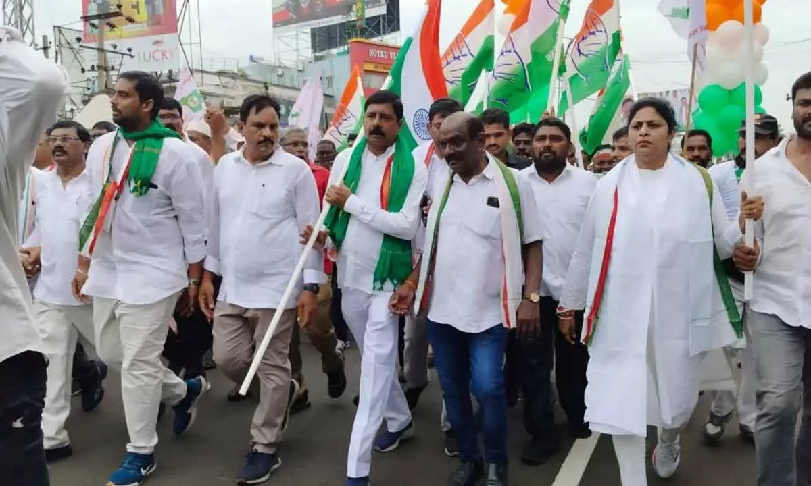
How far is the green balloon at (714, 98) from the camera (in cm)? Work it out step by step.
Endpoints: (697, 101), (731, 101)
Actual span ≈ 26.8 cm
Span in pixels = 731 − 697 = 34 px
Focal length ≈ 760 px
Depth = focal length × actual span ÷ span in pixels = 760 × 26.8 ÷ 34 = 599.1 cm
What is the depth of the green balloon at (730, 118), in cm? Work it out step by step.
Endpoints: (736, 104), (736, 132)
Actual span ≈ 22.0 cm
Span in pixels = 132 − 104 = 28 px
Depth = focal length × actual span ÷ span in pixels = 760 × 22.0 ÷ 28 = 597.1 cm
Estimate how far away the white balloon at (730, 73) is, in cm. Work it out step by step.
Endpoints: (713, 76), (744, 75)
Actual span ≈ 22.7 cm
Span in pixels = √((744 − 713)² + (76 − 75)²) = 31 px
Depth = focal length × actual span ÷ span in pixels = 760 × 22.7 ÷ 31 = 556.5 cm
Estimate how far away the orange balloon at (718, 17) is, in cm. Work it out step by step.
Endpoints: (714, 0), (714, 30)
Actual span ≈ 21.6 cm
Span in pixels = 30 − 0 = 30 px
Depth = focal length × actual span ÷ span in pixels = 760 × 21.6 ÷ 30 = 547.2 cm
